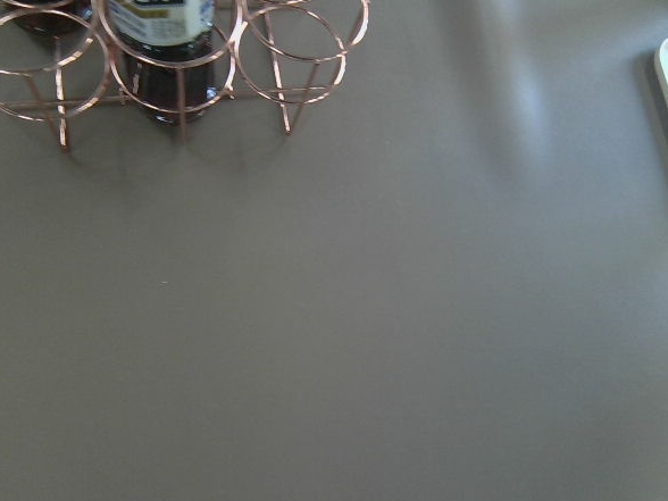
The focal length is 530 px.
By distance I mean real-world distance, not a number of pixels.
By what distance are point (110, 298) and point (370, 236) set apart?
8.43 inches

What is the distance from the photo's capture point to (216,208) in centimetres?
43.3

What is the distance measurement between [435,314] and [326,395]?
11.6cm

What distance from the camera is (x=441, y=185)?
48.4 cm

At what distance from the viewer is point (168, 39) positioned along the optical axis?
345 millimetres

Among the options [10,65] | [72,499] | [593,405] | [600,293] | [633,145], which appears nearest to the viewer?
[72,499]

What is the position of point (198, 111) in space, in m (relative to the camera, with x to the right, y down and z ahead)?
(-0.114, -0.116, 0.444)

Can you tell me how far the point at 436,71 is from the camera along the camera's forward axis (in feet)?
1.691

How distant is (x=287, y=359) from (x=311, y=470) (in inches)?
3.34

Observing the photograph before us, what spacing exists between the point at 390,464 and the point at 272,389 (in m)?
0.109

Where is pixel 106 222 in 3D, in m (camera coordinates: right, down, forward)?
(-0.178, -0.022, 0.411)

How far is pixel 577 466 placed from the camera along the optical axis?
0.443 meters

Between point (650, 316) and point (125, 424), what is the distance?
18.35 inches

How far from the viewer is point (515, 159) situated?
20.01 inches

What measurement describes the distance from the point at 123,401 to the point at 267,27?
13.43 inches

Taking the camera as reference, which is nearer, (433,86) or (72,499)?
(72,499)

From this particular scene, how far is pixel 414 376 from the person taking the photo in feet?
1.419

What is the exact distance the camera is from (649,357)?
19.07 inches

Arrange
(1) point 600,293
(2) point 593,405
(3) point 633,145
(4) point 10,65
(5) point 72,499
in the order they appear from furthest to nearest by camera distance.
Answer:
1. (3) point 633,145
2. (1) point 600,293
3. (2) point 593,405
4. (4) point 10,65
5. (5) point 72,499

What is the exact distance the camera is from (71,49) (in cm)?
44.0

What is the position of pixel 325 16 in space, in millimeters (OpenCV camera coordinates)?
(-8, -221, 503)

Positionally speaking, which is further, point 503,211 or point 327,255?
point 503,211

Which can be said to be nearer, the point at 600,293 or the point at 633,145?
the point at 600,293
